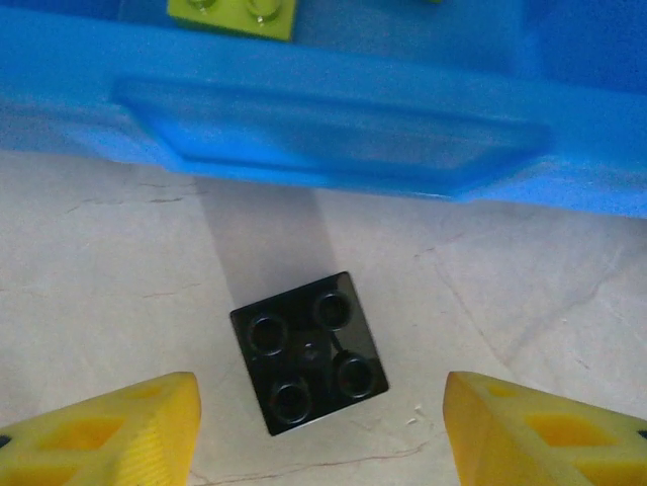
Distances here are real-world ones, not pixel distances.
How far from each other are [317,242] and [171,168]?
0.046 m

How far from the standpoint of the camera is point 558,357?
0.122 meters

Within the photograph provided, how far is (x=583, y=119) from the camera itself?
0.225 ft

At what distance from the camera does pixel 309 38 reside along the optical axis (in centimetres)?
12.2

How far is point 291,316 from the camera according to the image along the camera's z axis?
3.76 inches

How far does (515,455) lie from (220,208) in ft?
0.302

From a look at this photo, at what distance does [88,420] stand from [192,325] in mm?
43

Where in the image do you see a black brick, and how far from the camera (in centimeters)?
[308, 352], 9.4 centimeters

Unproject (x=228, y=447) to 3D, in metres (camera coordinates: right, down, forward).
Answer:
(-0.025, 0.056, 0.109)

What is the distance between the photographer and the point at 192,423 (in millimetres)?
89

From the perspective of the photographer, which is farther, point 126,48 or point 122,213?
point 122,213

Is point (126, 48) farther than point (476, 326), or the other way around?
point (476, 326)

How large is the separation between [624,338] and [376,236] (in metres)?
0.086

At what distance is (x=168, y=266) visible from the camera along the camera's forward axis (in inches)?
4.46

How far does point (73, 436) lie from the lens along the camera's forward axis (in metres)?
0.070

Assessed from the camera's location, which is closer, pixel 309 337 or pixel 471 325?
pixel 309 337

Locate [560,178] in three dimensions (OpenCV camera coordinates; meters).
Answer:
(0.048, -0.013, 0.078)

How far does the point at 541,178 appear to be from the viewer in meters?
0.079

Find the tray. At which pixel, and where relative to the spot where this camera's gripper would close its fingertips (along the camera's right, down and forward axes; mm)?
[334,132], offset (2, -55, -22)
